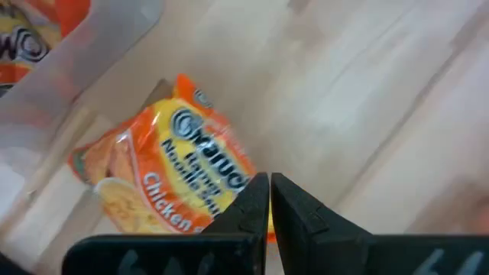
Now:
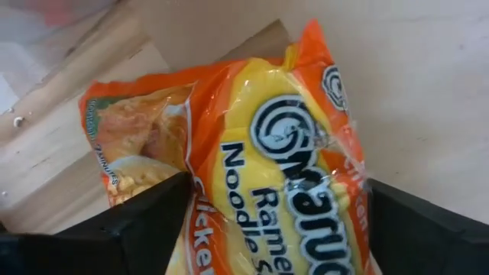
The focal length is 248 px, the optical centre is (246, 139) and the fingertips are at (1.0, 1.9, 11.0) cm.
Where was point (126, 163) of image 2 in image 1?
[106, 184]
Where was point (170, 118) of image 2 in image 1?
[120, 142]
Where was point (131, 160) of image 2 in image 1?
[105, 181]
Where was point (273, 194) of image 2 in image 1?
[193, 154]
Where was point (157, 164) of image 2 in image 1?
[119, 181]
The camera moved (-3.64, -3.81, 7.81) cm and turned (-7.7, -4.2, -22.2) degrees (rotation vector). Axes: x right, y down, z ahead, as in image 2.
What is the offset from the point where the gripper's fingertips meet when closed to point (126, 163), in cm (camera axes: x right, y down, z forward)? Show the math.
Same point in image 1: (106, 184)
Lens distortion: small
Without the rotation = (106, 184) rotated by (7.7, 4.2, 22.2) degrees = (129, 100)
Disparity in y = 100 - 163 = -63 px
Pixels from centre = 100 - 139 = -39 px
Depth = (focal length · move down - pixels from centre · move ahead) / disparity = (248 · (-3.81) - (-39) · 7.81) / (-63) = (-944.88 - (-304.59)) / (-63) = -640.29 / (-63) = 10.2 cm
Right of the camera = (x - centre x) · depth / focal length = (126 - 246) · 10.2 / 248 = -4.9 cm
Down from the camera = (y - centre y) · depth / focal length = (163 - 139) · 10.2 / 248 = 1.0 cm
Offset = (right, down, depth) - fingertips = (-4.9, 1.0, 10.2) - (1.0, 1.9, 11.0) = (-5.9, -0.9, -0.8) cm
Between the fingers? no
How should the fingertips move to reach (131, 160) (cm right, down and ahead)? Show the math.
Same point in image 1: (105, 181)
Lens distortion: small
Without the rotation = (105, 181) rotated by (7.7, 4.2, 22.2) degrees = (129, 97)
Disparity in y = 97 - 160 = -63 px
Pixels from centre = 97 - 139 = -42 px
Depth = (focal length · move down - pixels from centre · move ahead) / disparity = (248 · (-3.81) - (-42) · 7.81) / (-63) = (-944.88 - (-328.02)) / (-63) = -616.86 / (-63) = 9.8 cm
Right of the camera = (x - centre x) · depth / focal length = (131 - 246) · 9.8 / 248 = -4.5 cm
Down from the camera = (y - centre y) · depth / focal length = (160 - 139) · 9.8 / 248 = 0.8 cm
Offset = (right, down, depth) - fingertips = (-4.5, 0.8, 9.8) - (1.0, 1.9, 11.0) = (-5.5, -1.1, -1.2) cm
Between the fingers? no
